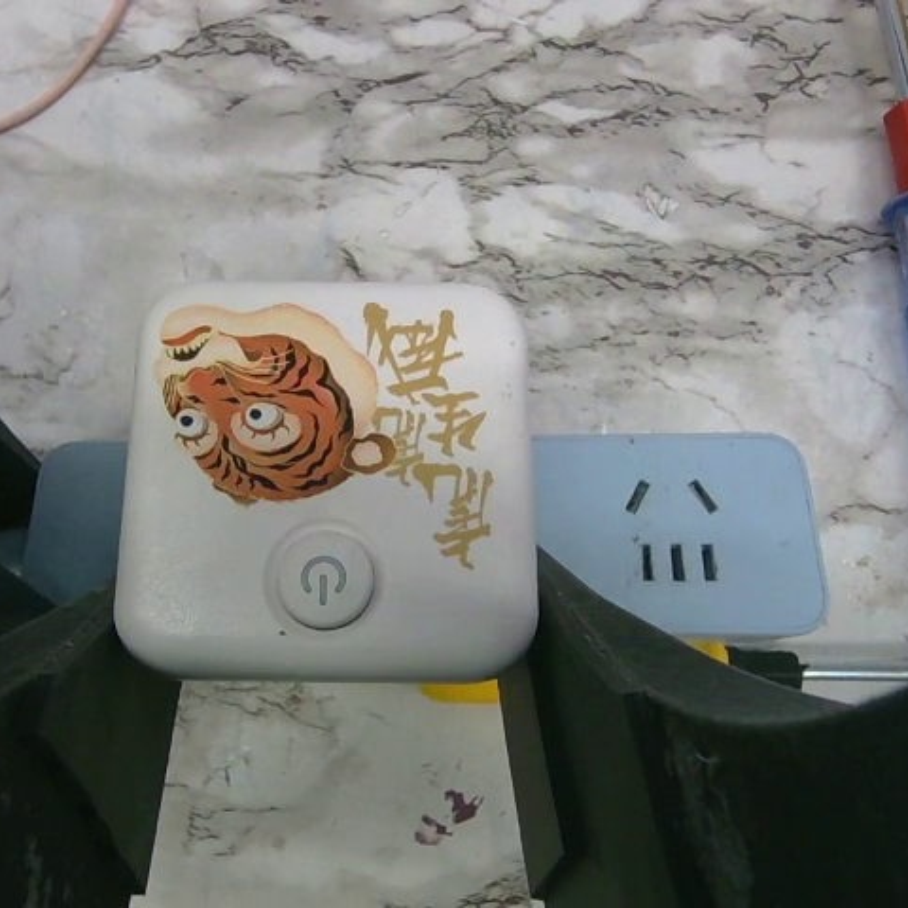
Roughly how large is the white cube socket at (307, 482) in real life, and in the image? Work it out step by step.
Real span ~ 5.5 cm
Edges: (127, 482), (530, 482)
Span in pixels = 530 - 127 = 403 px
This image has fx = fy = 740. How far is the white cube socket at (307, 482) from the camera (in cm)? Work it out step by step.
Distance from the camera = focal length * real span / span in pixels = 740 * 5.5 / 403 = 10.1 cm
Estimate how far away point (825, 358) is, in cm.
20.8
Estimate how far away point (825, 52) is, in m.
0.21
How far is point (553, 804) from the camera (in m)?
0.11
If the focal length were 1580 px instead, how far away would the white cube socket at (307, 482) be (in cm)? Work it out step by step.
Distance from the camera = focal length * real span / span in pixels = 1580 * 5.5 / 403 = 21.6 cm
